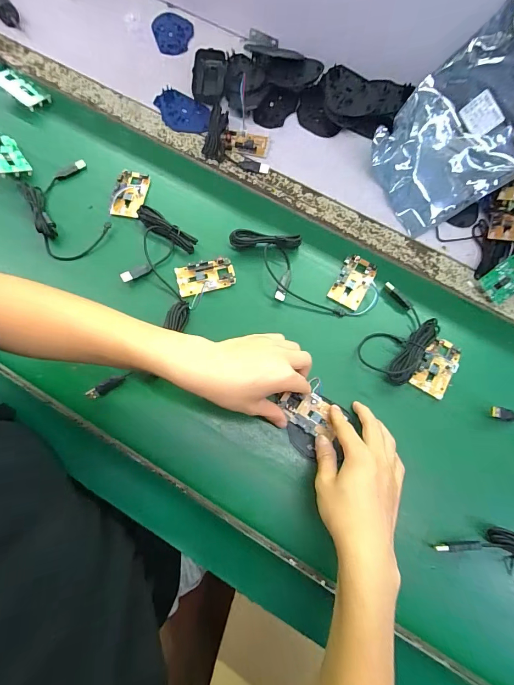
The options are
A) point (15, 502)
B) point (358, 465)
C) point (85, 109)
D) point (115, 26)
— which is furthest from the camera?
point (115, 26)

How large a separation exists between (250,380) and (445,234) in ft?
1.325

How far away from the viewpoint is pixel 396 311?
473 mm

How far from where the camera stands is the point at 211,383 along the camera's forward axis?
33.2cm

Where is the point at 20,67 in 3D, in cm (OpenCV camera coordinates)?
(-41.5, -48.2, 59.5)

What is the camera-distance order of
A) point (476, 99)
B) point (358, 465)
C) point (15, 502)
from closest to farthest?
point (15, 502) → point (358, 465) → point (476, 99)

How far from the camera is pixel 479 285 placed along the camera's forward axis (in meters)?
0.490

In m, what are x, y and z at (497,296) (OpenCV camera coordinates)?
(0.338, -0.064, 0.477)

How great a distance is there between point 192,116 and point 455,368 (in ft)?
1.848

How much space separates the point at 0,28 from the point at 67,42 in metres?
0.108

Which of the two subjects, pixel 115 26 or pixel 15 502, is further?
pixel 115 26

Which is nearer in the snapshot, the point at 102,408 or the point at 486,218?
the point at 102,408

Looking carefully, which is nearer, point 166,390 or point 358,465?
point 358,465

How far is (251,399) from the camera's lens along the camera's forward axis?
348 millimetres

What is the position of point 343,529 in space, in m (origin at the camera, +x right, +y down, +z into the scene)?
(0.077, 0.167, 0.304)

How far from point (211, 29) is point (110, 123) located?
30.8cm

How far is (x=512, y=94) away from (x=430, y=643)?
703mm

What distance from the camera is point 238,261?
1.605 ft

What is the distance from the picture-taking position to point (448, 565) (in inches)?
15.32

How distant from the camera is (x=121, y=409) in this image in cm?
42.1

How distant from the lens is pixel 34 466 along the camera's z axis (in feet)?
1.044

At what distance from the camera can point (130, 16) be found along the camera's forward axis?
2.115ft

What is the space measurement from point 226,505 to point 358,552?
0.519ft
